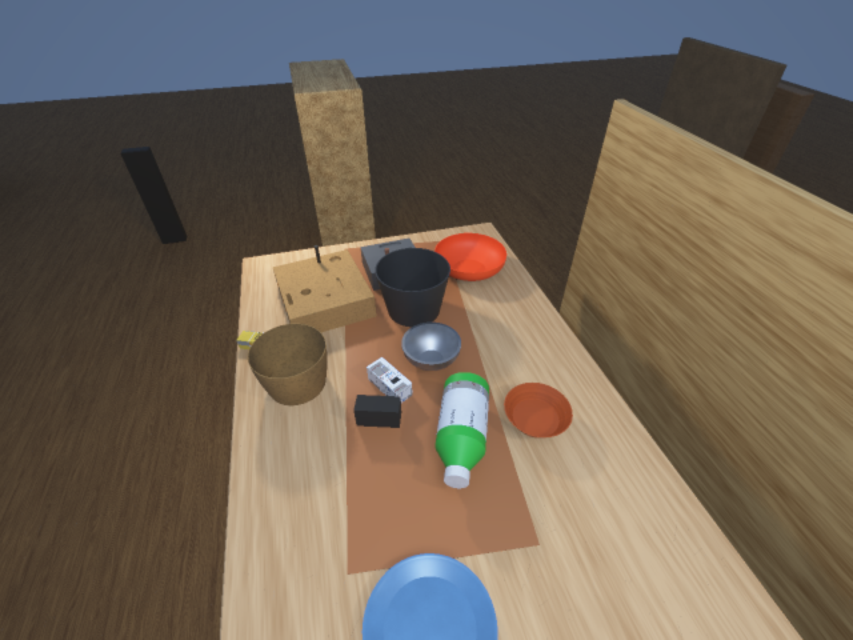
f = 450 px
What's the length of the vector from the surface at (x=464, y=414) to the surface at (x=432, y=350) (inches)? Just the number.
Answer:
7
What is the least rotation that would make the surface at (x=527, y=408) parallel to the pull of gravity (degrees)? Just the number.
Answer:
89
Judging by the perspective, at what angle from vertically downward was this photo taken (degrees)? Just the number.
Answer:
48
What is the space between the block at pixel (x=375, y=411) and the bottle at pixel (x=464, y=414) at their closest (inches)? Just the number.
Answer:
2
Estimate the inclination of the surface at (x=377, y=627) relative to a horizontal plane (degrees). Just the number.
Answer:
22
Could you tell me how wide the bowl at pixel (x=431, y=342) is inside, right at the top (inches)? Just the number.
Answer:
3
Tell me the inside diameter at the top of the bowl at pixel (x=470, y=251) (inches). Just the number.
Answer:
5
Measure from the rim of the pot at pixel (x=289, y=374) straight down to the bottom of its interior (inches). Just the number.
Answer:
3
